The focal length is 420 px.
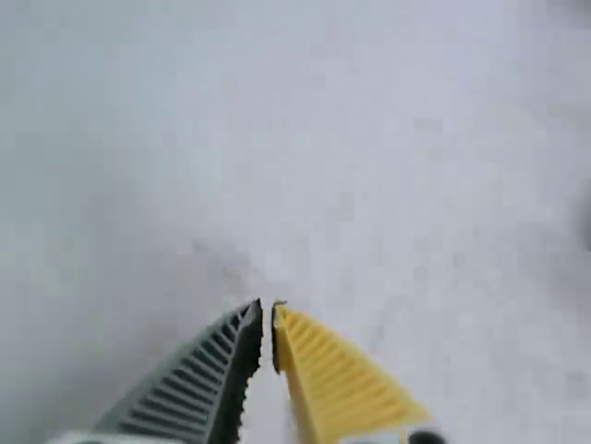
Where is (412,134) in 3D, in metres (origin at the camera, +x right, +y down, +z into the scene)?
(0.067, -0.052, 0.243)

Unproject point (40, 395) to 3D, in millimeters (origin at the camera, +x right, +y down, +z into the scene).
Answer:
(-109, 72, 176)

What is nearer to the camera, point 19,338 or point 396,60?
point 19,338

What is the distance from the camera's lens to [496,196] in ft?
0.731

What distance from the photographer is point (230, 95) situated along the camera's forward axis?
25.4 cm

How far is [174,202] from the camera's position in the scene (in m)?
0.218

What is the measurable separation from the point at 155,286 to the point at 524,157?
211mm

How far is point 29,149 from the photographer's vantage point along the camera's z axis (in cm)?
23.5

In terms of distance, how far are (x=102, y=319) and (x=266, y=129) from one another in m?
0.131

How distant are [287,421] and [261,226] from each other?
0.294ft

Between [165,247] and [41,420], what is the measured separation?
88 mm

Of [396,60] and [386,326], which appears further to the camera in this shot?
[396,60]

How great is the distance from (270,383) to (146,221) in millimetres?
102

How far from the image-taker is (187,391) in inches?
3.49

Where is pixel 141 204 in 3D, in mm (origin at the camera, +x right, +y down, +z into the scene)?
(-81, -10, 218)

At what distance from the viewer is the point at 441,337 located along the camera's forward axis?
184mm

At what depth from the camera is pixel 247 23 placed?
0.285 m

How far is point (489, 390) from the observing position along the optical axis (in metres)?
0.175

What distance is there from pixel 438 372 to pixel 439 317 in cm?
2.3

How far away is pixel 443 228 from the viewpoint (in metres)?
0.210
